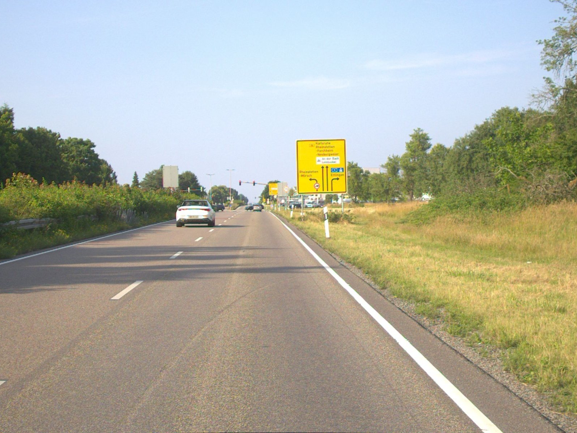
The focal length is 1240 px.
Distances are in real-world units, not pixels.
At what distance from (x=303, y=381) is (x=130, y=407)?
6.02 feet

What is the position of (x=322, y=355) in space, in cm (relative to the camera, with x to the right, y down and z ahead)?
(32, 132, 1183)

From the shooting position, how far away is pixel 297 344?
41.9 feet

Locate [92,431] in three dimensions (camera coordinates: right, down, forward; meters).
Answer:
(-1.27, 1.39, 8.01)

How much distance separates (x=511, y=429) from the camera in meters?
8.11

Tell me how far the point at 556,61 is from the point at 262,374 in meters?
52.2

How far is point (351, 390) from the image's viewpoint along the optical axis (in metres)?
9.77

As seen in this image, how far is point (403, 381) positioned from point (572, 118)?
54.6m

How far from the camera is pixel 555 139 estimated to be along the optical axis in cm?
6661

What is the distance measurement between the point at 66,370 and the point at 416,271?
47.6 ft

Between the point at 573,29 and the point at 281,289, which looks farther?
the point at 573,29

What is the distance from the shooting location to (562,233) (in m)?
35.7

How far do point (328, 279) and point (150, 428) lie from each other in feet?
47.4

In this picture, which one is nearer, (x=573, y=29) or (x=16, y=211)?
(x=16, y=211)

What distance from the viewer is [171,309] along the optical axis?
54.1ft

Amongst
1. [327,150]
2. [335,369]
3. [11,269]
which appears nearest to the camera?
[335,369]

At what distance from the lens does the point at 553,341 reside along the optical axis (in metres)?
12.8

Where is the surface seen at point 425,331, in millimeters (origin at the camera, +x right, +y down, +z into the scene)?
(1554, 1292, 14066)

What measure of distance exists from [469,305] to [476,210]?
1474 inches

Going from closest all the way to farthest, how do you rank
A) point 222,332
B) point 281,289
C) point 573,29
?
point 222,332, point 281,289, point 573,29

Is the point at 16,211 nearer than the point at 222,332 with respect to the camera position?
No

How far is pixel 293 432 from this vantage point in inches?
316

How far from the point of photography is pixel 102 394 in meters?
9.46
